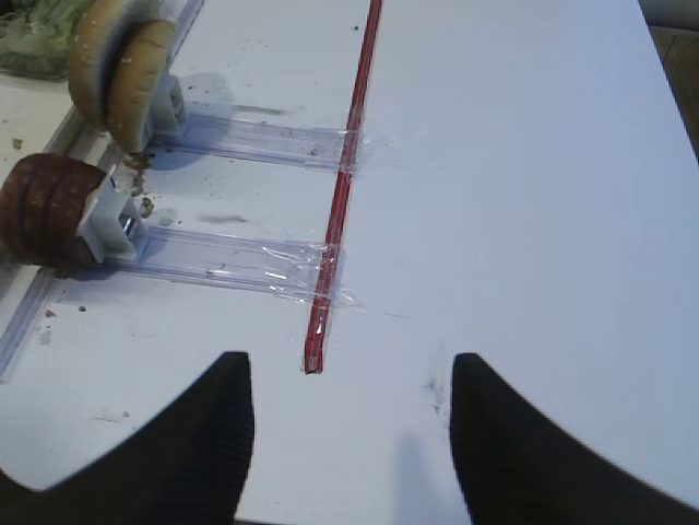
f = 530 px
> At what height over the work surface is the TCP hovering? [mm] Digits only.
168
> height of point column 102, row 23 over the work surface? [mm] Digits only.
102
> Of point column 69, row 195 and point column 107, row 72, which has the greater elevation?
point column 107, row 72
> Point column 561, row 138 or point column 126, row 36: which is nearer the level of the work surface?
point column 561, row 138
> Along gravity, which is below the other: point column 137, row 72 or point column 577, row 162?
point column 577, row 162
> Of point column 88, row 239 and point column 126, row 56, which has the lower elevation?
point column 88, row 239
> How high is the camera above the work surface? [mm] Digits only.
284
